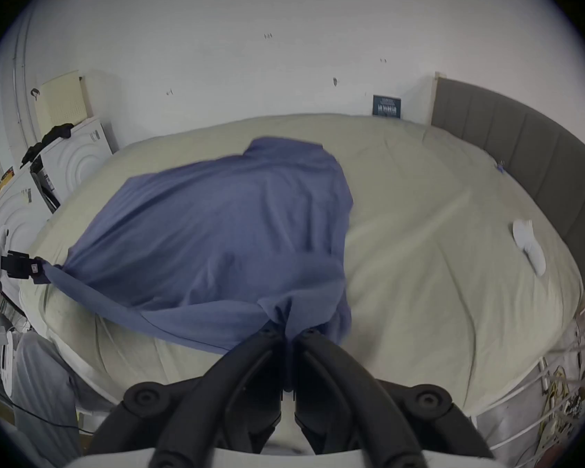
Depth to pixel (x=412, y=149), please. Measure in cm. Answer: 49.7
Which has the lower depth value, pixel (x=437, y=332) or pixel (x=302, y=340)? Answer: pixel (x=302, y=340)
From this vantage point, how far off is pixel (x=307, y=273) in cm? Answer: 21.5
Find the distance between pixel (x=261, y=81) and pixel (x=437, y=332). Measure in cm. Answer: 120.0
Can you tell how far pixel (x=277, y=289) is from the camera in cm? Answer: 20.4
What's the distance from my viewpoint to pixel (x=261, y=81) in cm? Answer: 84.3
Need depth of pixel (x=376, y=177) from the camera. Measure in cm. Answer: 38.5
